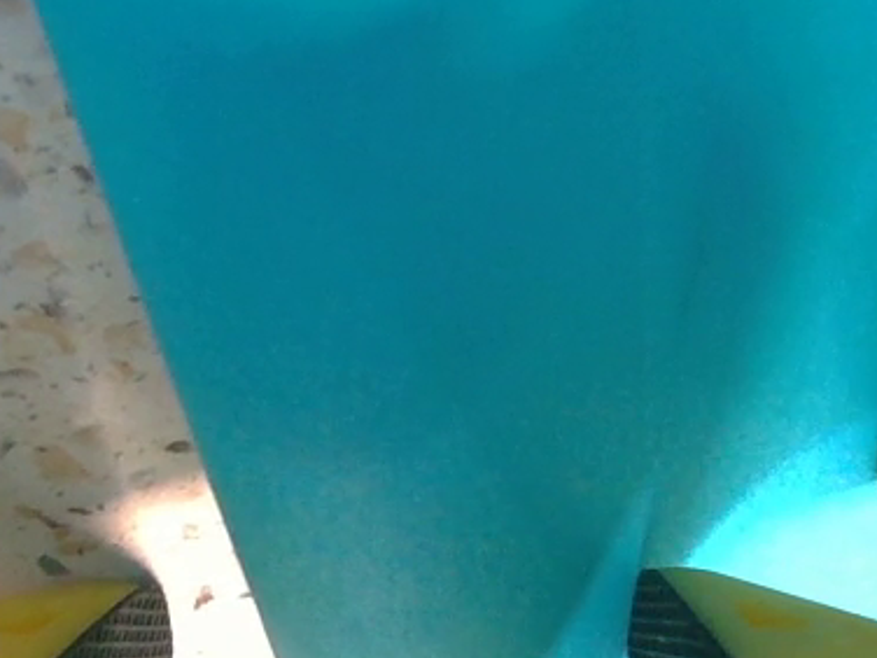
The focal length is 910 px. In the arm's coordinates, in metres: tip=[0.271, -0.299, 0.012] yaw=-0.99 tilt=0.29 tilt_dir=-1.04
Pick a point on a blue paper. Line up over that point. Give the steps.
Blue paper: at (563, 187)
Where the gripper would land: (385, 604)
Gap right in the image ≈ 0.016 m
Gap up in the image ≈ 0.044 m
Image right, in the arm's axes = (cos(yaw), sin(yaw)) = (cos(-0.99), sin(-0.99)) = (0.549, -0.836)
Image up, in the arm's axes = (-sin(yaw), cos(yaw)) = (0.836, 0.549)
Move = gap right · image right + gap up · image up = 0.016 · (0.549, -0.836) + 0.044 · (0.836, 0.549) = (0.046, 0.011) m
Target = tip + move = (0.271, -0.299) + (0.046, 0.011) = (0.317, -0.288) m
Length of the move = √(0.046² + 0.011²) = 0.047 m
Lined up already (within 0.02 m)? 0.047 ≥ 0.02, so no
